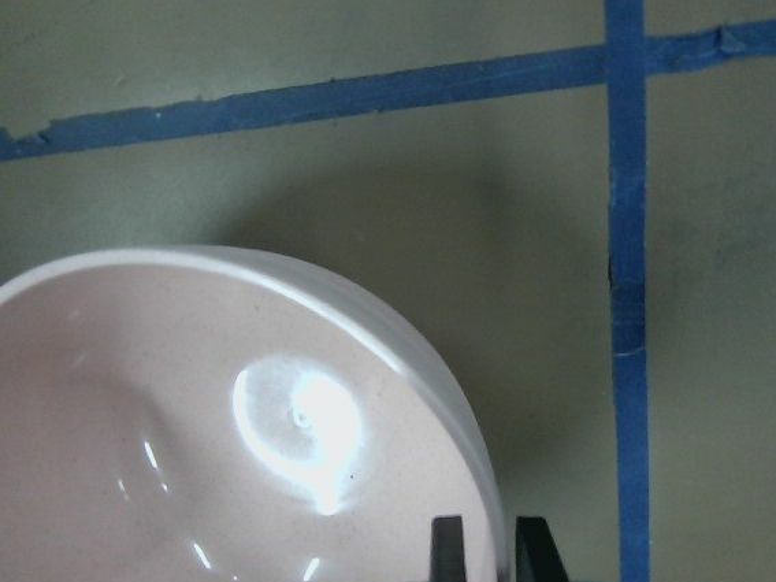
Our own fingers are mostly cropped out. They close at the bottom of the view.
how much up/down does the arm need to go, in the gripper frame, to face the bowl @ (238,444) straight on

up: 18 mm

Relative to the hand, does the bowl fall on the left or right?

left

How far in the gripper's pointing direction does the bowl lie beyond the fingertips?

about 43 mm

